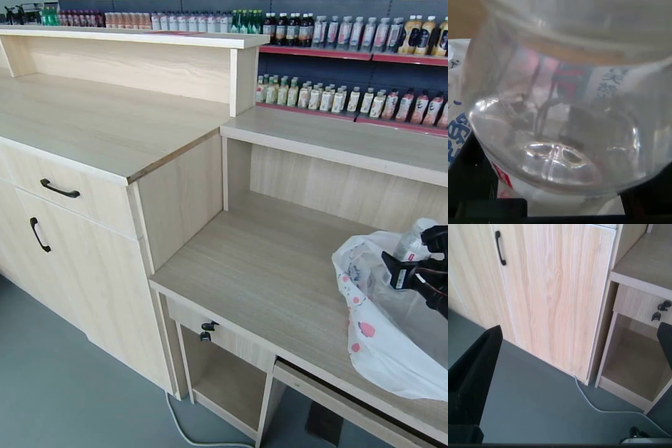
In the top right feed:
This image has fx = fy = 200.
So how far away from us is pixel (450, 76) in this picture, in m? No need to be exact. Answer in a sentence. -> Pixel (450, 76) is at a depth of 0.13 meters.
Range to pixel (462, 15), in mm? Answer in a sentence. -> In this image, the depth of pixel (462, 15) is roughly 351 millimeters.
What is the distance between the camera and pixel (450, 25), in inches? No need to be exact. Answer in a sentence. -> From the viewpoint of this photo, pixel (450, 25) is 13 inches away.
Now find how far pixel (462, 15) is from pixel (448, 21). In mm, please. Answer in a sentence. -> The Euclidean distance from pixel (448, 21) to pixel (462, 15) measures 27 millimeters.
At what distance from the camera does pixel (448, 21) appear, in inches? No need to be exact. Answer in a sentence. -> From the lens, pixel (448, 21) is about 13 inches away.
